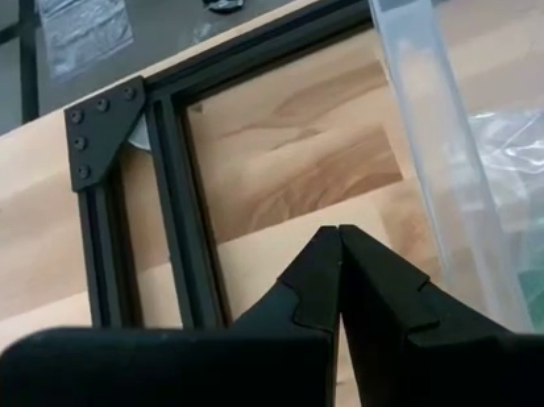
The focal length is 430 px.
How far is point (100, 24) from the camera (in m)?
1.496
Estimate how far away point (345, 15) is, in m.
0.261
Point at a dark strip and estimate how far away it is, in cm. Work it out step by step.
Pixel: (199, 287)
Endpoints: (163, 219), (202, 211)
Span in the image = √((202 − 163)² + (219 − 211)²) = 40 px
Real span ≈ 2.3 cm
Distance from the camera = focal length × real span ÷ span in the image = 430 × 2.3 ÷ 40 = 24.7 cm
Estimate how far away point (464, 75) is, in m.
0.243
